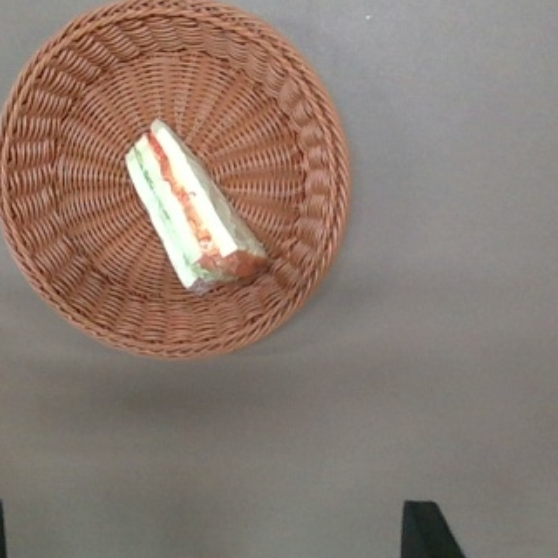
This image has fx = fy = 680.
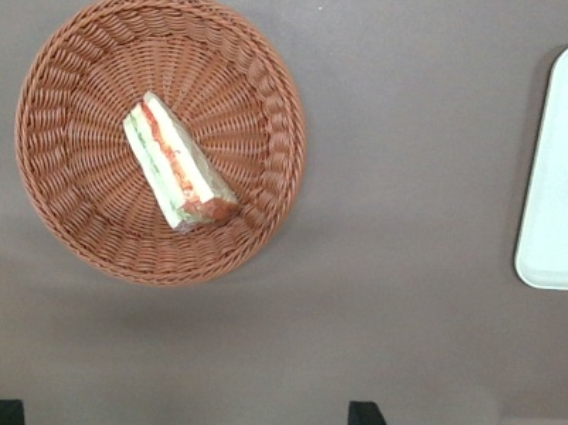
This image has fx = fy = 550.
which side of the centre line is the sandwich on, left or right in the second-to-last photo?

left

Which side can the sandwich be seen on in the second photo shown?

left

